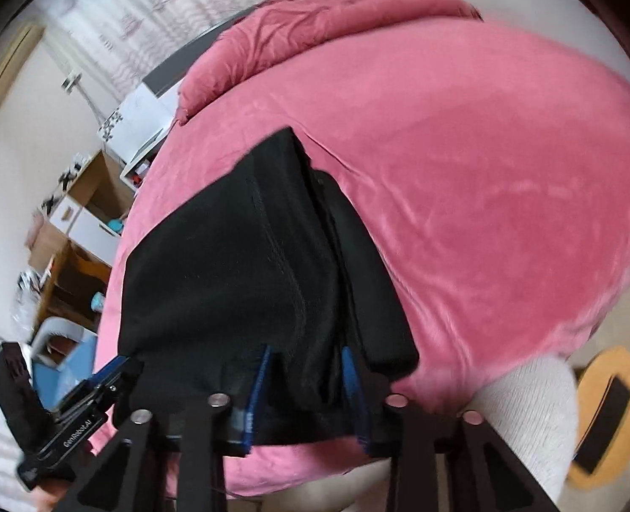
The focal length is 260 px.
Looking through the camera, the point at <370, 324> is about 0.14 m away.
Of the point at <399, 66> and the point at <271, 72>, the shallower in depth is the point at <399, 66>.
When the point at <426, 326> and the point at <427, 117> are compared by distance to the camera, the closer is the point at <426, 326>.
